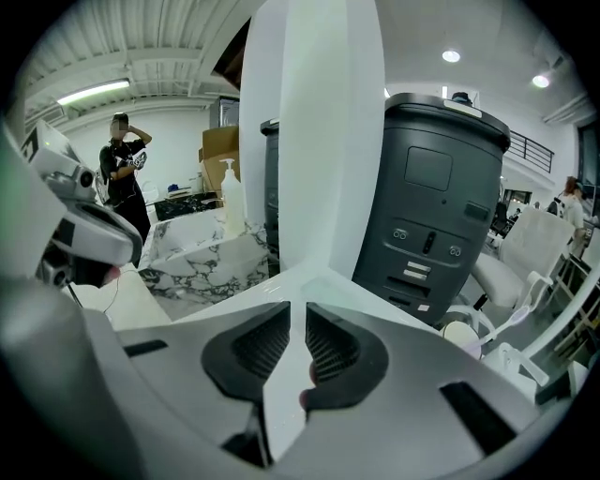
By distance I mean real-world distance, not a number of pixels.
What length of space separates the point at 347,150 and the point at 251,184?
3.357ft

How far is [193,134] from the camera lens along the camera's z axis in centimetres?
144.5

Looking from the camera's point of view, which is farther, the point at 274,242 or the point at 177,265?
the point at 274,242

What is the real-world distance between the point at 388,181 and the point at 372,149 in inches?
6.59

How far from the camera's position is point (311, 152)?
0.954 feet

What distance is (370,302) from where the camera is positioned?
0.259 meters

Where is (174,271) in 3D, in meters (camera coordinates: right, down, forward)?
(-0.387, 0.112, 0.343)

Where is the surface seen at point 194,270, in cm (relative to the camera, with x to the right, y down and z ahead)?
(-34.6, 11.6, 39.1)

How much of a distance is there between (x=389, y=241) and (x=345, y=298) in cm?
35.0

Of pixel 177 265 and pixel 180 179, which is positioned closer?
pixel 177 265

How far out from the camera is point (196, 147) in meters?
1.543

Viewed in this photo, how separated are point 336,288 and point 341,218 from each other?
0.525 ft

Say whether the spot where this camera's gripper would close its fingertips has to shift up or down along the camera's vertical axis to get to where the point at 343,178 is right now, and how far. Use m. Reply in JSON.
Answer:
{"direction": "up", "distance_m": 0.167}

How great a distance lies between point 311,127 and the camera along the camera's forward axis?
26.7 cm

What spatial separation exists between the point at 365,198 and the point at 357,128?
7.81 inches

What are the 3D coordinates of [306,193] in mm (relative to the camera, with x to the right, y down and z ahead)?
(15, -103, 342)

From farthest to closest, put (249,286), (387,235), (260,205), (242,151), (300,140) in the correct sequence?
(260,205) > (242,151) > (249,286) > (387,235) > (300,140)

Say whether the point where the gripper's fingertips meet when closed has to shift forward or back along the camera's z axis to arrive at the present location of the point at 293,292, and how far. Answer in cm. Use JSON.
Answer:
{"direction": "forward", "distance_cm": 19.4}

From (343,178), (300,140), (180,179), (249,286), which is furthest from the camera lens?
(180,179)

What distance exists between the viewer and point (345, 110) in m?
0.207

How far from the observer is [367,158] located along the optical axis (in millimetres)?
319

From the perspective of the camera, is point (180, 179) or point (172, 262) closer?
point (172, 262)

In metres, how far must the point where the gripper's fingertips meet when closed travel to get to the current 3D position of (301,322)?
0.179

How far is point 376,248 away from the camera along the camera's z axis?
1.751ft

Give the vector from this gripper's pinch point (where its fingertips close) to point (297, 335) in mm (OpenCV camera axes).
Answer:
(2, 127, 115)

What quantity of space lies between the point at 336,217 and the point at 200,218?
0.754m

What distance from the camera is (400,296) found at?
52.6 centimetres
